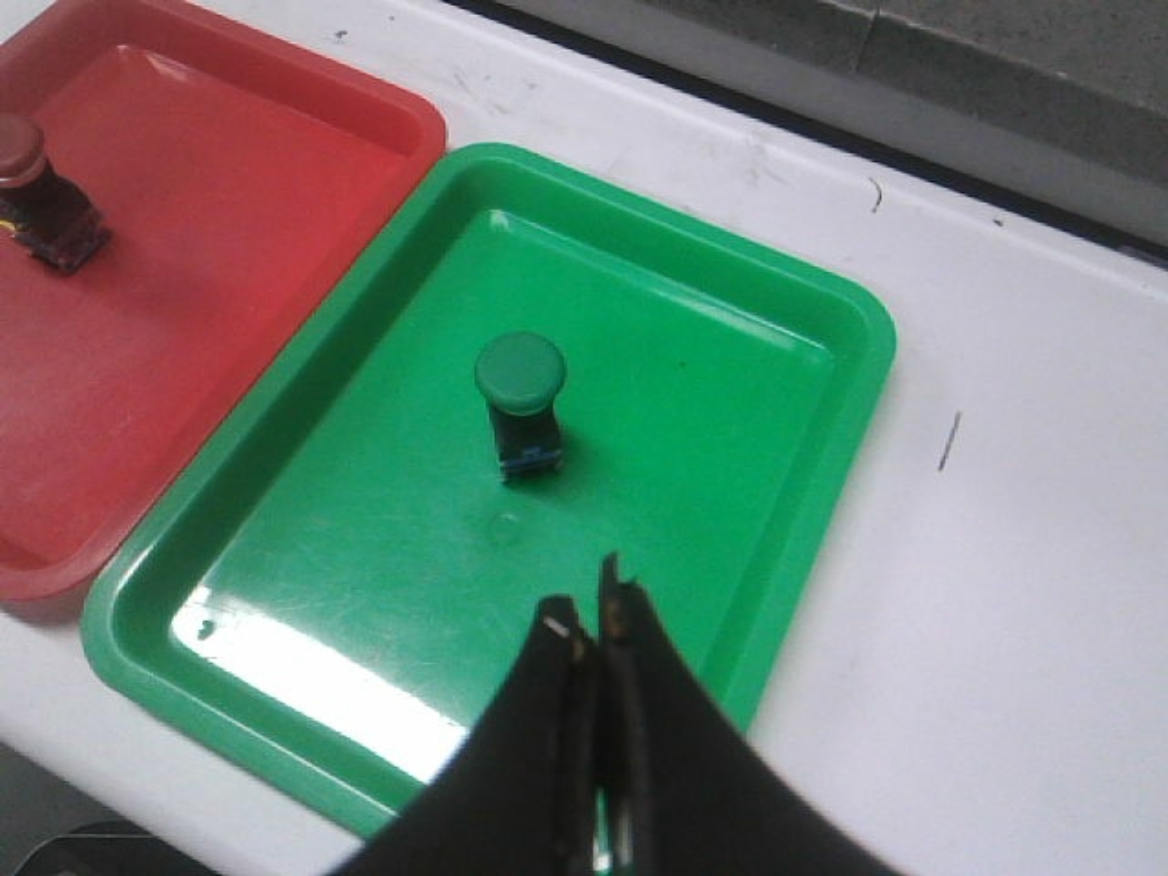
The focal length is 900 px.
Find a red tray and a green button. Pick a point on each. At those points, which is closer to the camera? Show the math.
Red tray: pixel (241, 159), depth ≈ 51.8 cm
Green button: pixel (521, 369), depth ≈ 36.9 cm
Compare the depths: 36.9 < 51.8
Closer: green button
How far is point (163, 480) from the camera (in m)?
0.385
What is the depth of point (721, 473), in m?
0.435
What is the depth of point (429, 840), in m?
0.065
